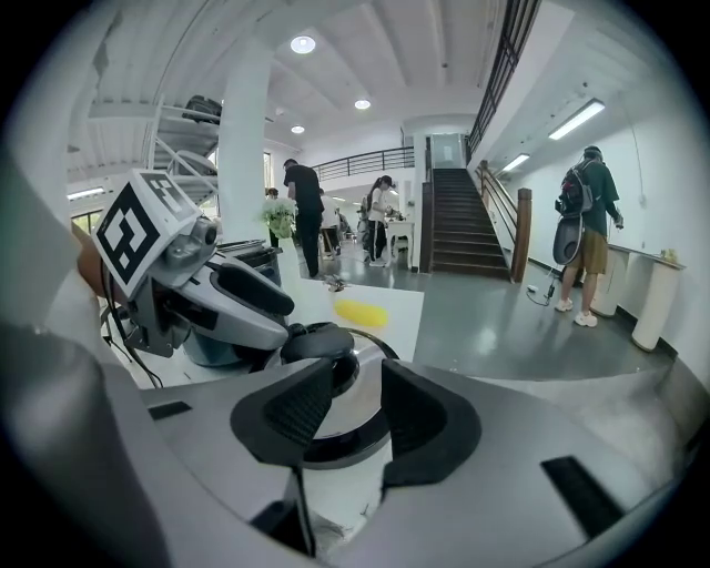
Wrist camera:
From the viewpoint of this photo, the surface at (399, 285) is 2.05 m away.
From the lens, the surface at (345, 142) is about 5.98 m away.
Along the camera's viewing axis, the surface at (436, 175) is 4.68 m out.
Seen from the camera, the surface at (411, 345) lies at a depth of 0.33 m.
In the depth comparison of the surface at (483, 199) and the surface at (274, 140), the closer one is the surface at (483, 199).
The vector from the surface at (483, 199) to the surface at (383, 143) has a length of 4.66 m.
